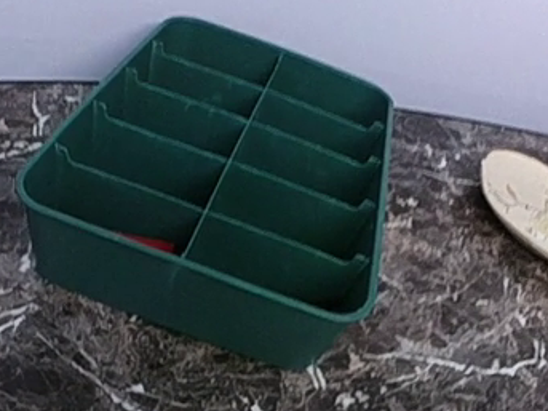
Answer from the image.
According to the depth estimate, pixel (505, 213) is 58.0 cm from the camera.
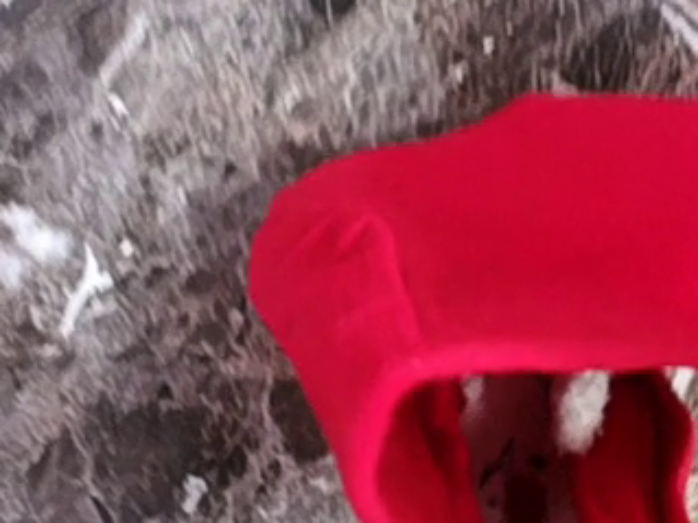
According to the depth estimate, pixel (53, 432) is 14.6 cm from the camera.
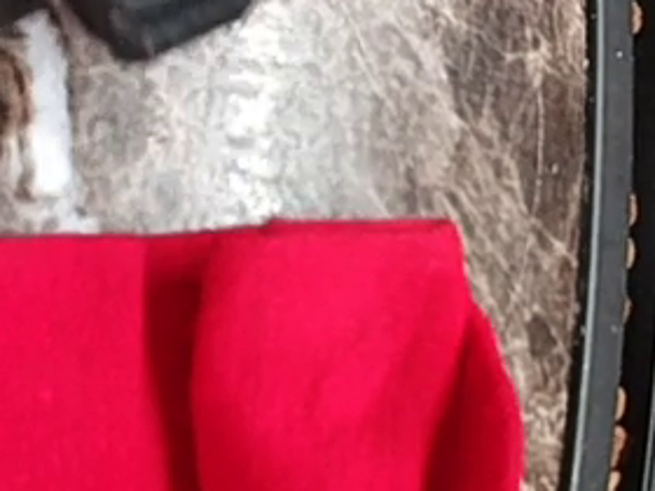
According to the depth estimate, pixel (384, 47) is 10.4 cm from the camera.
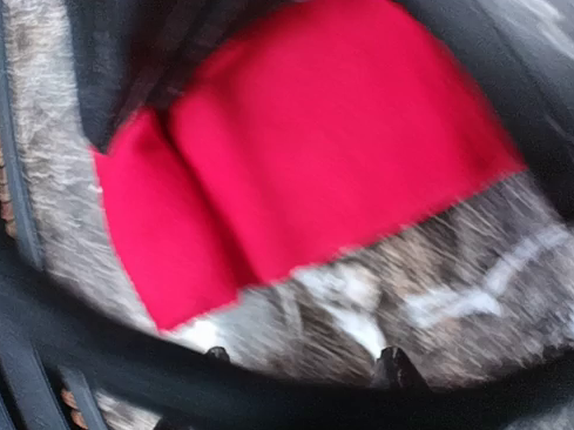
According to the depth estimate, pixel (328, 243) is 11.2 cm from the camera.
